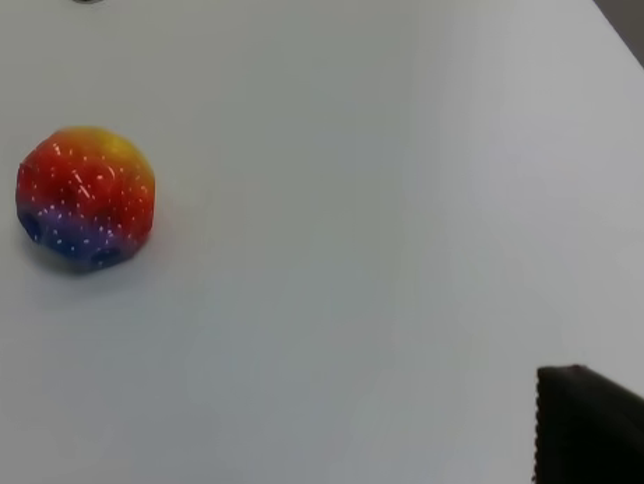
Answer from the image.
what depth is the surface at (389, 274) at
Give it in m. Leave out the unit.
0.405

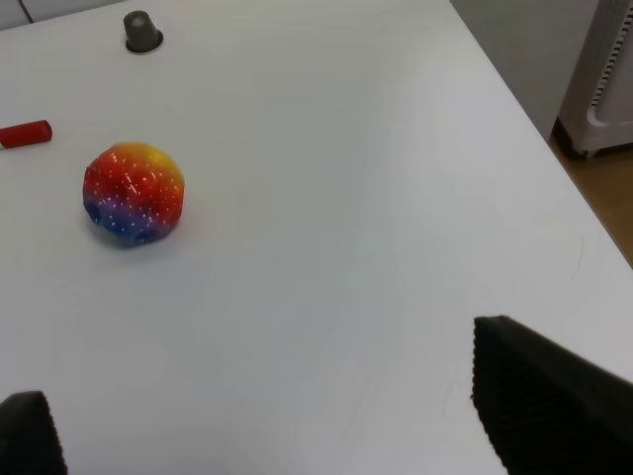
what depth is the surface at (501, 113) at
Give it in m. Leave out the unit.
0.477

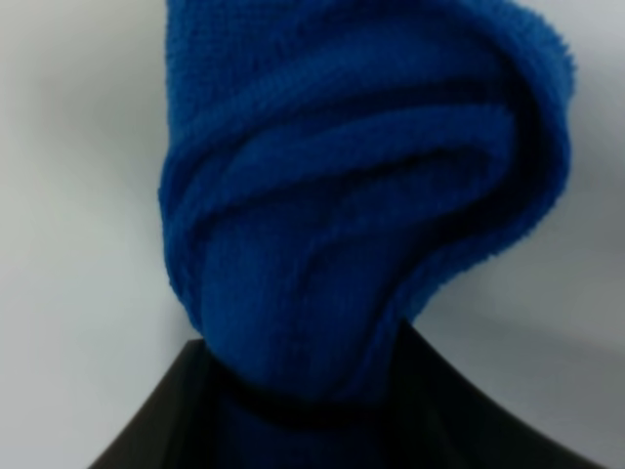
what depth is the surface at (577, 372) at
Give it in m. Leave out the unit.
0.136

